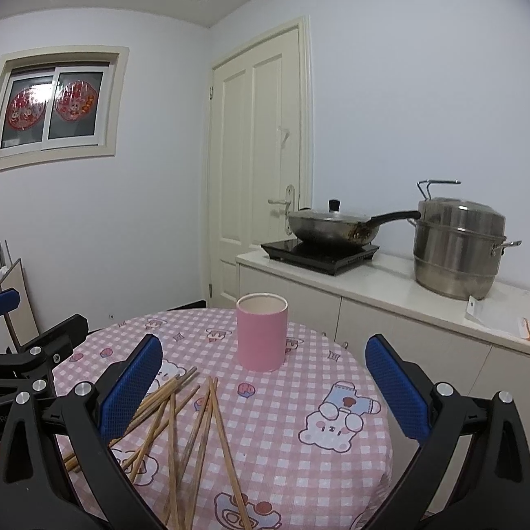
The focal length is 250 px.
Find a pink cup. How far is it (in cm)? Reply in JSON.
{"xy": [262, 330], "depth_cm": 36.4}
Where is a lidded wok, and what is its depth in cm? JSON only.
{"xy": [329, 228], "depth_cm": 71.2}
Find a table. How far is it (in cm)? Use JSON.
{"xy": [305, 448], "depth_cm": 23.8}
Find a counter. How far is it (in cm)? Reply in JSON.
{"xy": [386, 285], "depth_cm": 59.3}
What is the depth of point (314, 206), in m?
1.157
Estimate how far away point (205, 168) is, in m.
1.757
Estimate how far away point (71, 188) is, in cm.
118.7
